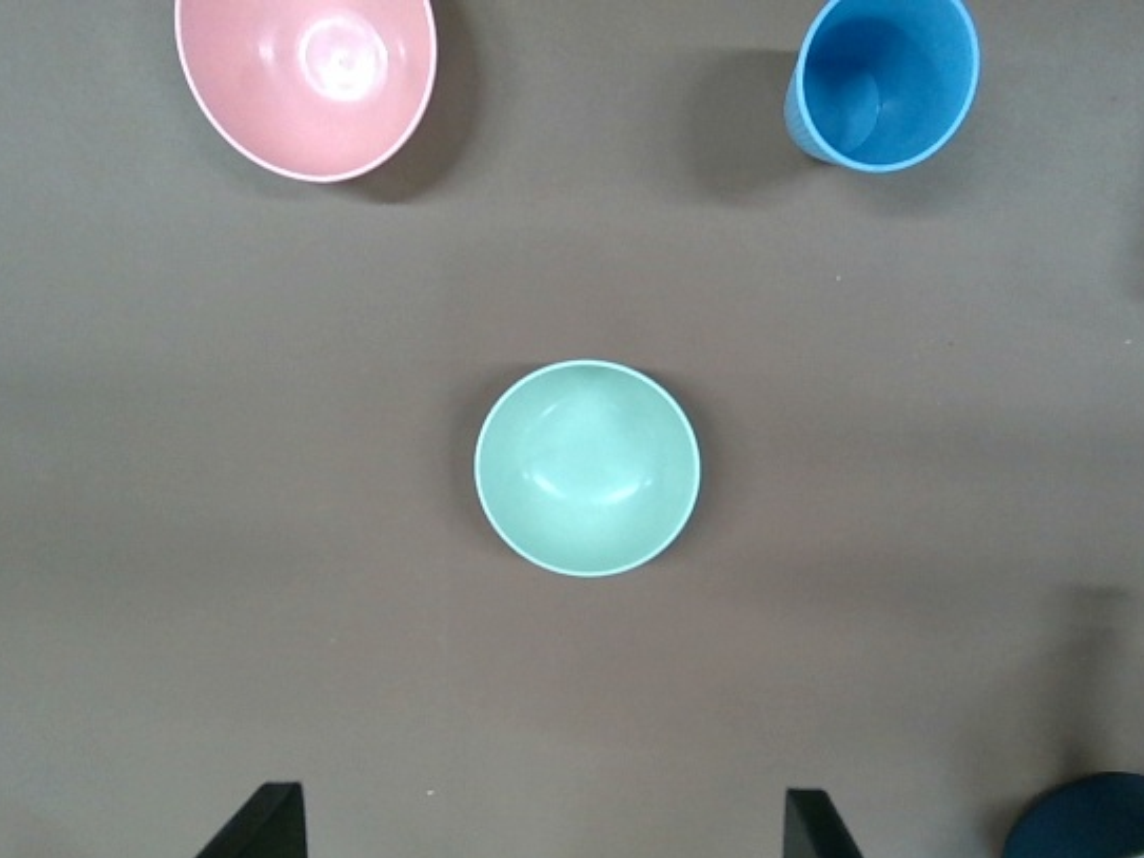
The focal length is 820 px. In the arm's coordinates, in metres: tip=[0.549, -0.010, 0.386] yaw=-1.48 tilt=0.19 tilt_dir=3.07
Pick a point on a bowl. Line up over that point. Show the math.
Bowl: at (588, 452)
Going straight down, the gripper lands at: (600, 427)
Offset right in the picture: about -0.008 m
Offset up in the picture: about -0.016 m
Picture right, in the arm's axes = (cos(yaw), sin(yaw)) = (cos(-1.48), sin(-1.48)) = (0.091, -0.996)
Picture up, in the arm's axes = (-sin(yaw), cos(yaw)) = (0.996, 0.091)
Move = offset right * picture right + offset up * picture up = -0.008 * (0.091, -0.996) + (-0.016) * (0.996, 0.091) = (-0.017, 0.007) m
Goal = tip + move = (0.549, -0.010) + (-0.017, 0.007) = (0.532, -0.003) m
Distance to move = sqrt((-0.017)^2 + 0.007^2) = 0.018 m
Lined up before the move (within 0.02 m)? 0.018 < 0.02, so yes
